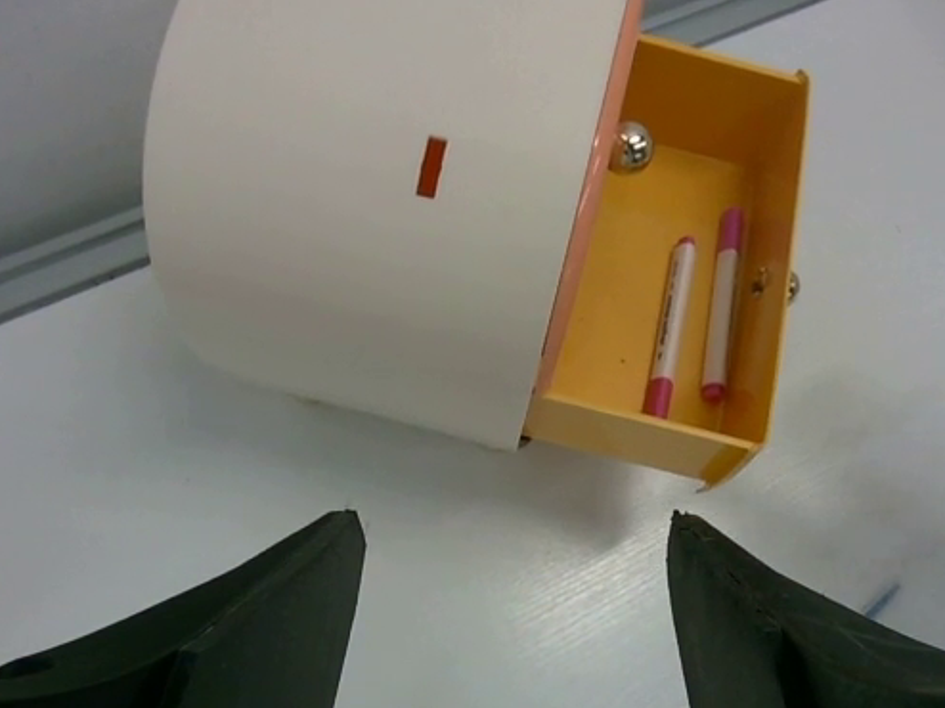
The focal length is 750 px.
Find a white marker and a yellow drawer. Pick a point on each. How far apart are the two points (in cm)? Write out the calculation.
White marker: at (722, 322), depth ≈ 41.9 cm
Yellow drawer: at (722, 119), depth ≈ 43.5 cm
Gap across the image ≈ 12.1 cm
Depth gap = 43.5 - 41.9 = 1.6 cm
Distance = √(gap across the image² + depth gap²) = √(12.1² + 1.6²) = 12.2 cm
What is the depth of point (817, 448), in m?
0.528
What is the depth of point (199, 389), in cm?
48.7
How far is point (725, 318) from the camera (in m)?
0.420
